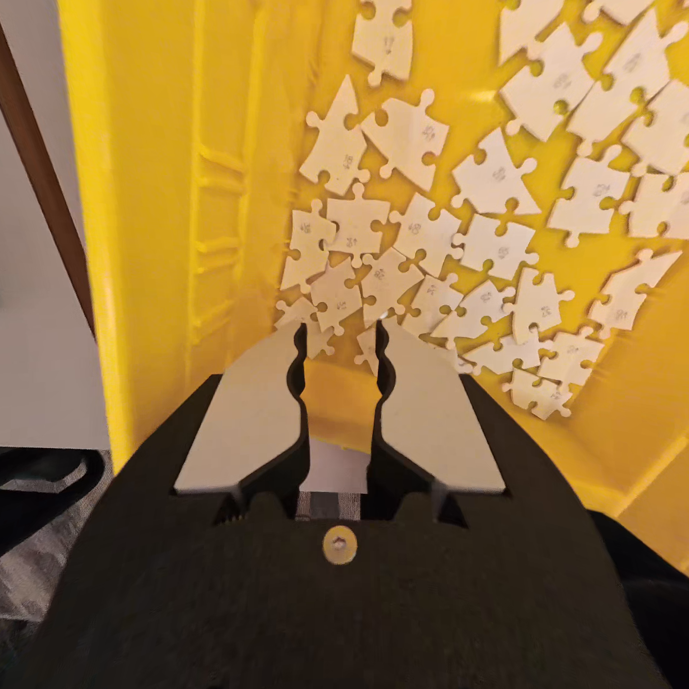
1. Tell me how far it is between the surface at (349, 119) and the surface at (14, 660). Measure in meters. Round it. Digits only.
3.62
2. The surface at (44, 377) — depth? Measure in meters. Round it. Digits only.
0.21
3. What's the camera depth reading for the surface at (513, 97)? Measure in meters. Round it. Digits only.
0.12
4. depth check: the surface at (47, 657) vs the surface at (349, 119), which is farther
surface at (349, 119)
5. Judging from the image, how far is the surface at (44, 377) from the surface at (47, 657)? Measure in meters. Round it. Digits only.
0.25
